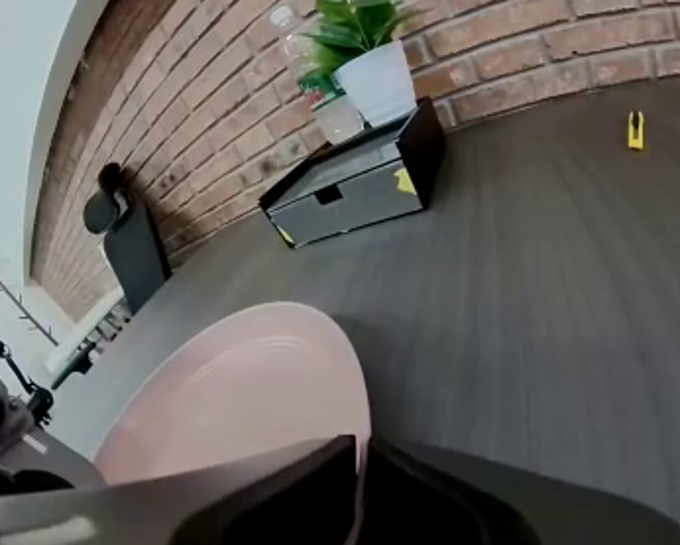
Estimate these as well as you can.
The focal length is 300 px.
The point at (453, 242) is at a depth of 23.3 cm.
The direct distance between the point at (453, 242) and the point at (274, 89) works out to 54.0 cm.
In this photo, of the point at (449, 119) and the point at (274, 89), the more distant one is the point at (274, 89).
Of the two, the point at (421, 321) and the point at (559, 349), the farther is the point at (421, 321).
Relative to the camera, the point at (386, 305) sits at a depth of 21.5 cm.
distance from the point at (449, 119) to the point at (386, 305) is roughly 43.9 cm
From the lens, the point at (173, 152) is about 76.1 cm away.
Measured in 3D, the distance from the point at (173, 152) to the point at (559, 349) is 94.2 cm.
